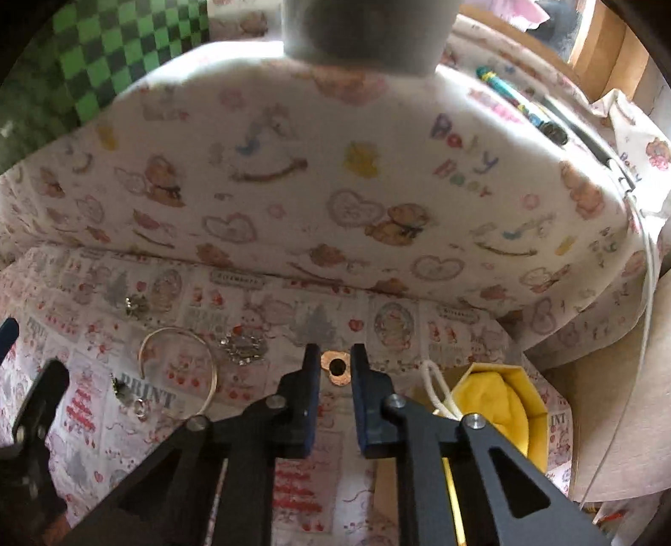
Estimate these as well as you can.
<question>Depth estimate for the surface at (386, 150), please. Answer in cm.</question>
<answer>9.0 centimetres</answer>
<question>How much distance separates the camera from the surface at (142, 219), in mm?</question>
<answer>140 millimetres</answer>
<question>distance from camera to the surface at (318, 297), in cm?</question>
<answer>18.1 centimetres</answer>
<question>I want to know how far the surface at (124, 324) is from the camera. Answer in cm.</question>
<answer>14.9 centimetres</answer>
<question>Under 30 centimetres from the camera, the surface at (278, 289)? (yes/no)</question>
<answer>yes</answer>
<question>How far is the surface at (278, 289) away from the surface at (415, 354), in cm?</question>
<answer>10.4 centimetres</answer>
